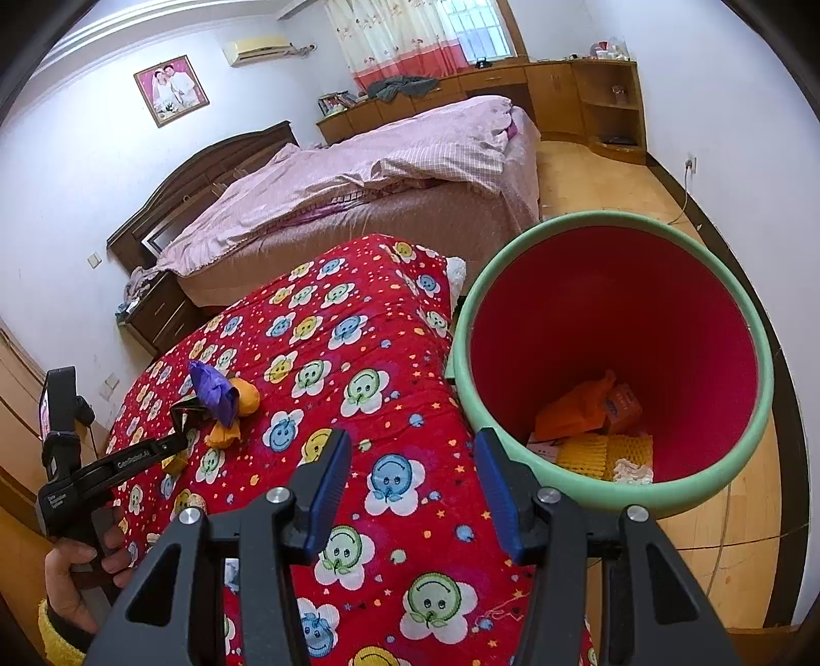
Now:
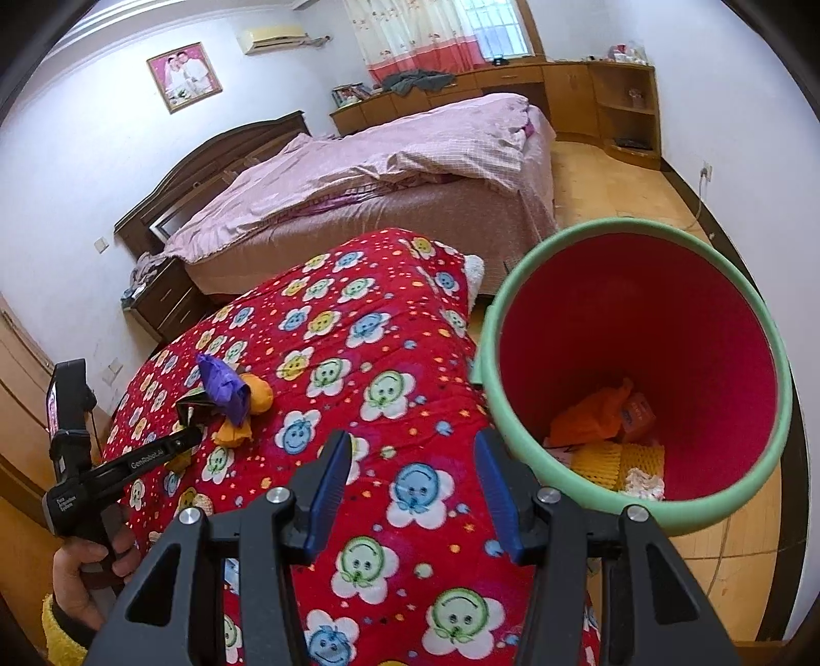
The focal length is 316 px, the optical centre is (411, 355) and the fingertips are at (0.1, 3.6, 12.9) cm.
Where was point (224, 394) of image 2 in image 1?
[214, 397]
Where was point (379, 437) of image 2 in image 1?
[357, 431]
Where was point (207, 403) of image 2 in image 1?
[198, 408]
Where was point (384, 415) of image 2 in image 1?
[361, 410]
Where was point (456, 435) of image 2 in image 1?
[427, 426]
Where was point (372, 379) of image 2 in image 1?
[351, 378]
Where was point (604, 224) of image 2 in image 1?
[577, 217]
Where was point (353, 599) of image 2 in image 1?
[334, 586]
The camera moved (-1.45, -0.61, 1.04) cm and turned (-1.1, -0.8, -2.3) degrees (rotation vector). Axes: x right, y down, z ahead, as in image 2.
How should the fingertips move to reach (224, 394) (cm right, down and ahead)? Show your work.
In image 1: (214, 397)
Lens distortion: noticeable, but triangulation still works here
With the camera's turn undone = (214, 397) rotated by (1.1, 0.8, 2.3) degrees = (219, 383)
Parallax in y = 383 - 394 = -11 px
Pixels from centre = 383 - 355 = 28 px
Depth = (focal length * move down - pixels from centre * move ahead) / parallax = (316 * (-0.61) - 28 * 1.04) / (-11) = (-192.76 - 29.12) / (-11) = -221.88 / (-11) = 20.2 cm
Right of the camera: about -13.7 cm
Down from the camera: about 2.8 cm
From the fingertips = (right, down, depth) - fingertips = (-13.7, 2.8, 20.2) - (0.1, 3.6, 12.9) = (-13.8, -0.8, 7.3) cm
Would closing now pinch that exact spot? no
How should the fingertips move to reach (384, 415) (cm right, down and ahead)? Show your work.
In image 1: (361, 410)
Lens distortion: too large to triangulate
Depth: about 19.8 cm
Right of the camera = (x - centre x) * depth / focal length = (384 - 411) * 19.8 / 316 = -1.7 cm
Down from the camera = (y - centre y) * depth / focal length = (415 - 355) * 19.8 / 316 = 3.8 cm
From the fingertips = (right, down, depth) - fingertips = (-1.7, 3.8, 19.8) - (0.1, 3.6, 12.9) = (-1.8, 0.2, 6.9) cm
Would closing now pinch that exact spot? no
